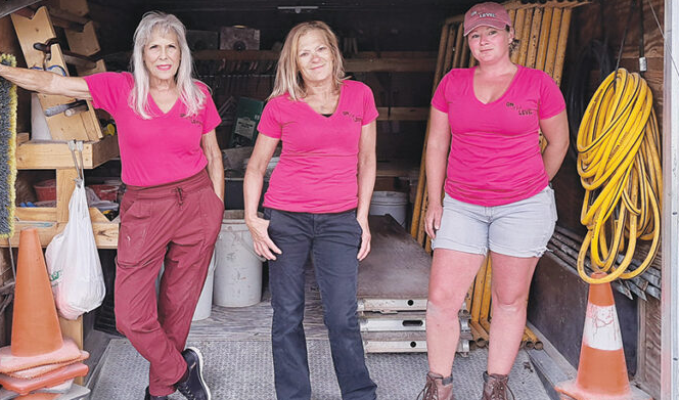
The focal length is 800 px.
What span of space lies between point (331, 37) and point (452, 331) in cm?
141

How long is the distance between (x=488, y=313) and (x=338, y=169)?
1.91 m

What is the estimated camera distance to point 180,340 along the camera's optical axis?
12.3 ft

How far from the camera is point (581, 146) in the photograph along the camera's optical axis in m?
3.78

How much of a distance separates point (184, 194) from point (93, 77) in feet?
2.13

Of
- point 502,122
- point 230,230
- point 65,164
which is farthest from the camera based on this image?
point 230,230

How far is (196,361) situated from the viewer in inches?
153

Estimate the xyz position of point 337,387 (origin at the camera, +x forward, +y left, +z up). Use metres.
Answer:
(4.13, 0.01, -0.96)

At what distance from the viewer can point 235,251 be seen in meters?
5.23

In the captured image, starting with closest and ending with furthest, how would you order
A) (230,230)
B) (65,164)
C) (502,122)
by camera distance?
1. (502,122)
2. (65,164)
3. (230,230)

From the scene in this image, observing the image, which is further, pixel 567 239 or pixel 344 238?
pixel 567 239

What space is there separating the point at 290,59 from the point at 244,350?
191 cm

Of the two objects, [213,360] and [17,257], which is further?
[213,360]

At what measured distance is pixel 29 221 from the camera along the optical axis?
390 cm

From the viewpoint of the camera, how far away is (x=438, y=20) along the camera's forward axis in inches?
263

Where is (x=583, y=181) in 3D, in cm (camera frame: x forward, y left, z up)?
(381, -115, 9)

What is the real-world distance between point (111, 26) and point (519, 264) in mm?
3610

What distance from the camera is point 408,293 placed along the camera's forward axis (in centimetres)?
454

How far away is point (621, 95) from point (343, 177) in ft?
4.21

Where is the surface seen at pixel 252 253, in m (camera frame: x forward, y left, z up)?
(5.26, 0.58, -0.35)

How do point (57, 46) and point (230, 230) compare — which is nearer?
point (57, 46)

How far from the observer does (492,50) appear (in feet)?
11.2

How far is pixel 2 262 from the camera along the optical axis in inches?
145
